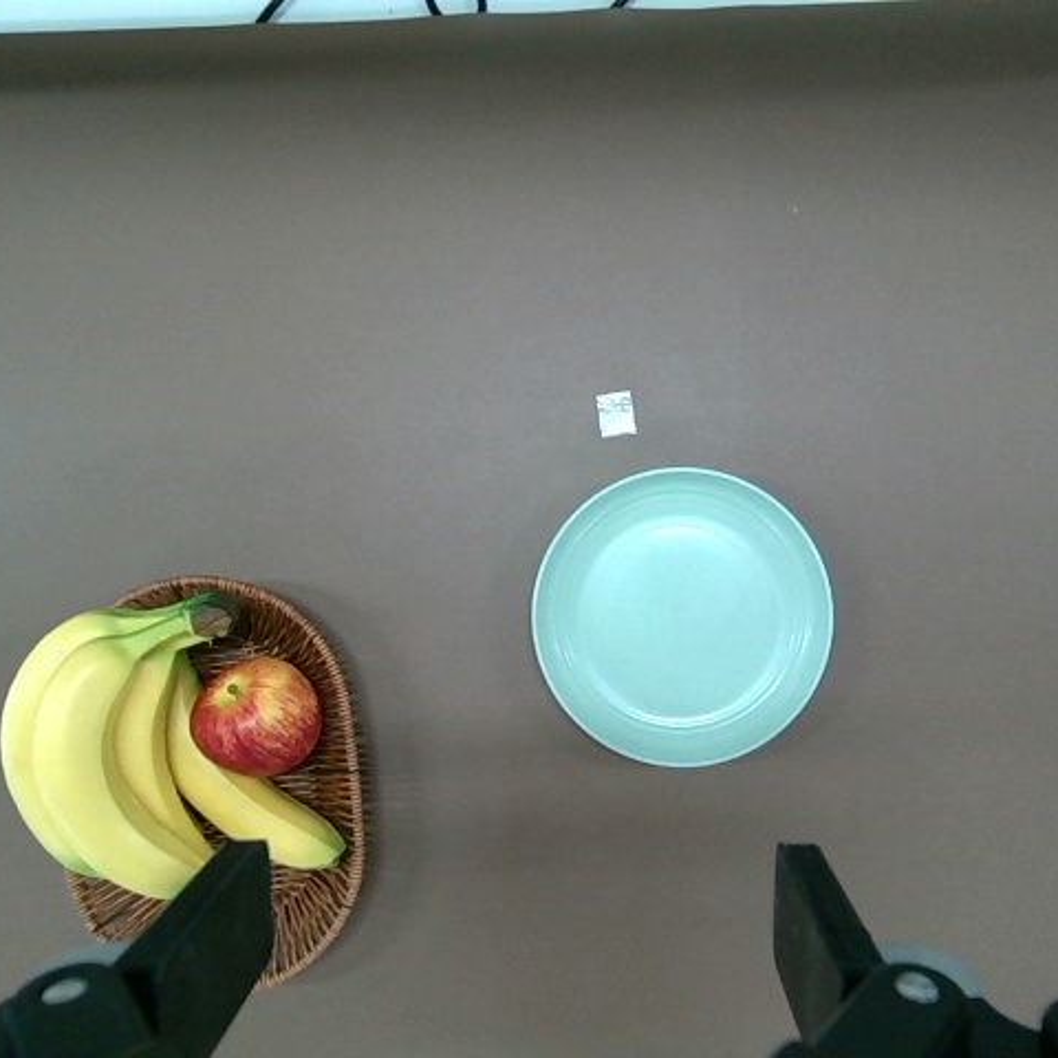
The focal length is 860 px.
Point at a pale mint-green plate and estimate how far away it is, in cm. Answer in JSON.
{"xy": [684, 596], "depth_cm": 58.0}
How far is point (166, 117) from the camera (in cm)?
59.8
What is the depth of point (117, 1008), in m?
0.100
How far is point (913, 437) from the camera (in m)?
0.580
